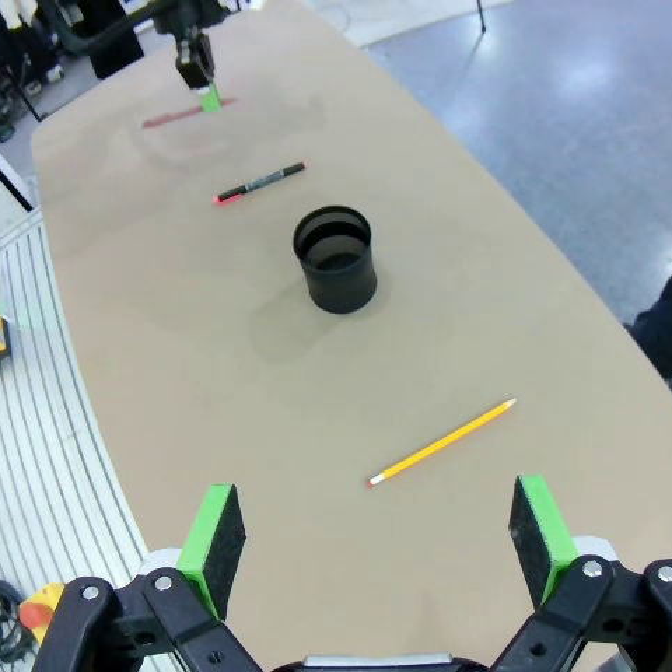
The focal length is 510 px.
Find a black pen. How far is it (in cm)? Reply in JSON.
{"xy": [233, 195], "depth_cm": 66.1}
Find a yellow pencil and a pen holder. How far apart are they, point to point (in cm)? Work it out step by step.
Yellow pencil: pixel (503, 406), depth ≈ 52.9 cm
Pen holder: pixel (332, 238), depth ≈ 56.1 cm
Offset in the image plane ≈ 26.0 cm
Depth offset = 56.1 − 52.9 = 3.2 cm
Total distance = √(offset in the image plane² + depth offset²) = √(26.0² + 3.2²) = 26.2 cm
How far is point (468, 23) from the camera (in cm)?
220.2
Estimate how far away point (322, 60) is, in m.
0.767
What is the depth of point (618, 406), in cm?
52.5
